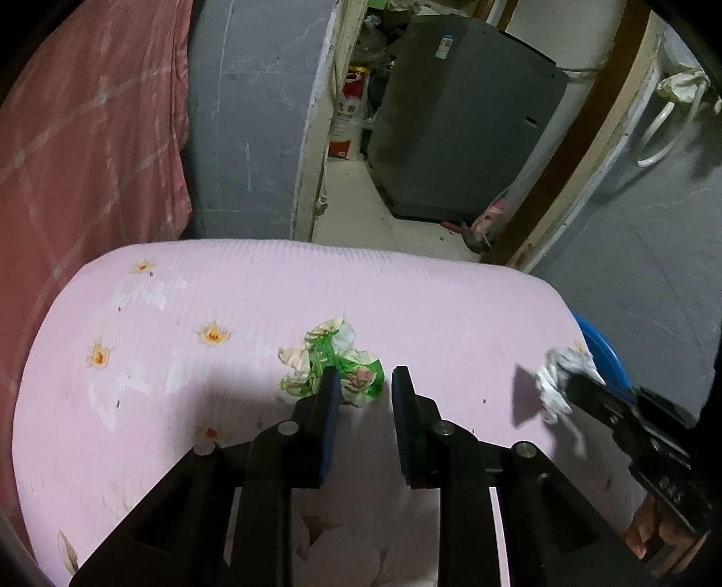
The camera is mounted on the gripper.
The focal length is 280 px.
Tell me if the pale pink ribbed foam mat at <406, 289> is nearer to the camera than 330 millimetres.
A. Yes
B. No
A.
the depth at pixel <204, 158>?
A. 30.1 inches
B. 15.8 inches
B.
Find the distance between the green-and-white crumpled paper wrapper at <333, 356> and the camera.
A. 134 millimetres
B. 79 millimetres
A.
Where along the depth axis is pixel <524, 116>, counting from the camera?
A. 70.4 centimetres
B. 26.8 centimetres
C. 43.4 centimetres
A.
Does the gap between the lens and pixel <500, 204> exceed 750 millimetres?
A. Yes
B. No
A.
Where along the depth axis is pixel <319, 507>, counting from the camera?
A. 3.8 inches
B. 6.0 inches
A.
